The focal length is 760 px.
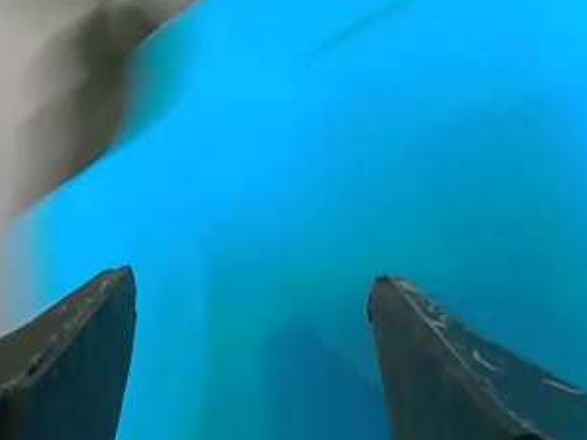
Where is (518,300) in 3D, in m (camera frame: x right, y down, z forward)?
(0.046, 0.016, 0.155)

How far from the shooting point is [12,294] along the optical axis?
397mm

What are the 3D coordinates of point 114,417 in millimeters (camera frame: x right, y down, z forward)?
(-33, 37, 140)

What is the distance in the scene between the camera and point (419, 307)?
0.415 feet

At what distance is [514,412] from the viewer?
84 millimetres

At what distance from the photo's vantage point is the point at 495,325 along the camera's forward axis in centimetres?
15.7

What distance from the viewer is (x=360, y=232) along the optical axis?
17.8 centimetres

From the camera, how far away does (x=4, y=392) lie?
8.3 cm

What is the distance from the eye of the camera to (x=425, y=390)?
0.364 feet

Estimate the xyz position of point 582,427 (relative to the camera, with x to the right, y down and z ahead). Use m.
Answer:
(0.029, 0.021, 0.078)

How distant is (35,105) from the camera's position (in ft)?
1.501

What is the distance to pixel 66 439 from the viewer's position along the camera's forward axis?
0.103m

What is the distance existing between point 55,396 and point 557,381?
0.064 metres
